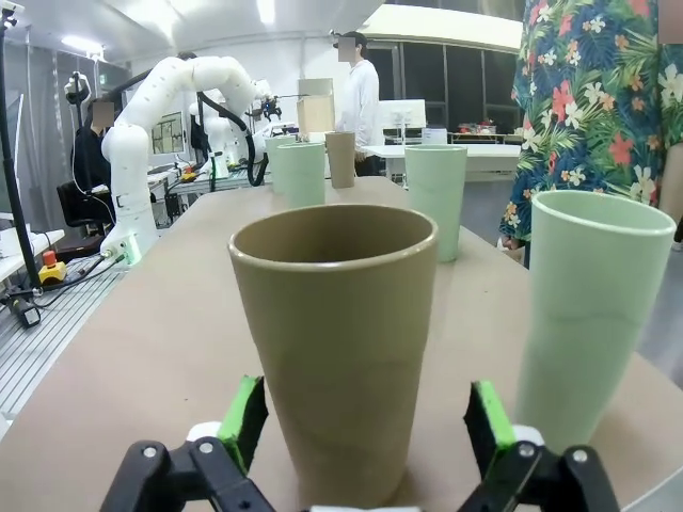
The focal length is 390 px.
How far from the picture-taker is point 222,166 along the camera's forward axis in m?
2.508

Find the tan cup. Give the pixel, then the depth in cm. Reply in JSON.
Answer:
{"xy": [336, 341], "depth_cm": 13.4}

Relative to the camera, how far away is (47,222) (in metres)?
3.615

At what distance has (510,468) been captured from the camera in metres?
0.077

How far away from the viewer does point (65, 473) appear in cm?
20.3

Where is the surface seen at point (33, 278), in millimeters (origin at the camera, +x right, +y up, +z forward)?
(-659, -24, 631)

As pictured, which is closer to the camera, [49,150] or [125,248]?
[125,248]

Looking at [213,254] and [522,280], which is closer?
[522,280]

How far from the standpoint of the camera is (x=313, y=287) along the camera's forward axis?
0.125m

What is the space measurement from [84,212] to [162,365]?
3015 millimetres

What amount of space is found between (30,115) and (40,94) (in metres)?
0.329

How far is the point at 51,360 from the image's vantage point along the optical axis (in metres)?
0.573

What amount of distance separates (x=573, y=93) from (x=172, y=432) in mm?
776

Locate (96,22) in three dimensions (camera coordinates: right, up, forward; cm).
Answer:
(-285.5, 284.8, 314.0)

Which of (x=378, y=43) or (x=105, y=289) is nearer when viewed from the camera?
(x=105, y=289)

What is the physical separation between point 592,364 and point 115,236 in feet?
3.708

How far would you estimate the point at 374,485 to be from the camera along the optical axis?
182mm

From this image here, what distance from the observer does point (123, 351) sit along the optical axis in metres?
0.361
